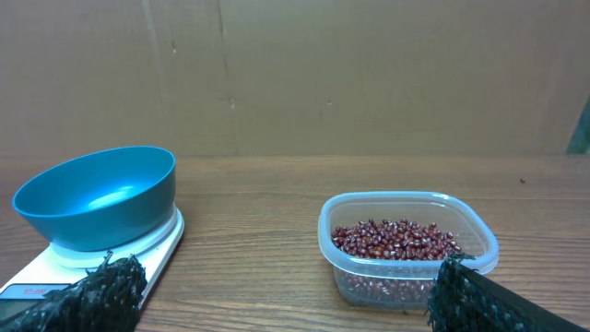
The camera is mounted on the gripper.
[INFO] sideways move to the bowl at x=80, y=219 (mm; positive means right): -206
[INFO] forward TCP travel left to the scale at x=56, y=268 (mm): 176
[INFO] end effector to the bowl at x=80, y=219 axial (mm): 165
